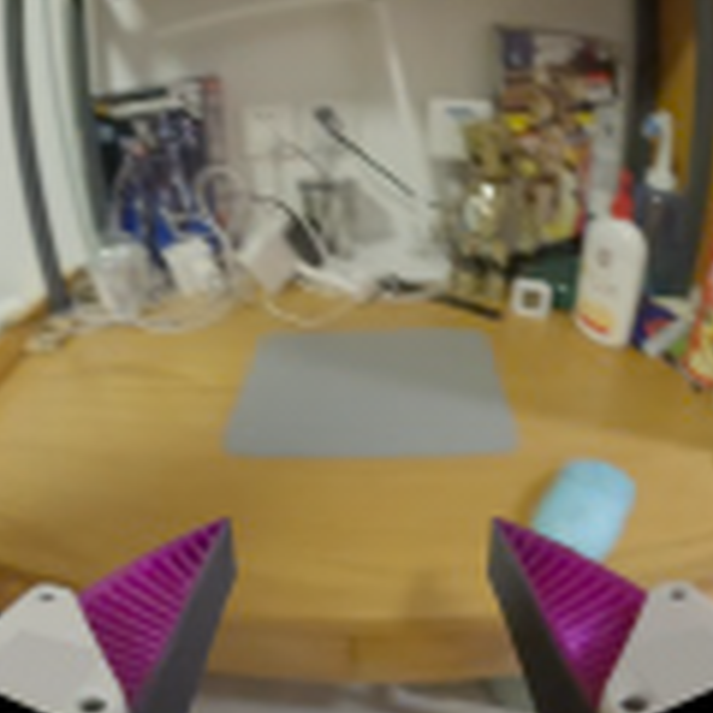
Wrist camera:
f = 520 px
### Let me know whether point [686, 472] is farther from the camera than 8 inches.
yes

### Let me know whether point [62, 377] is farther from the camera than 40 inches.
no

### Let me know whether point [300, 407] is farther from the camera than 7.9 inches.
yes

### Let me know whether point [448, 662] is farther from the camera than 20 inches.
no

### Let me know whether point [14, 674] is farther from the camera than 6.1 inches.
no

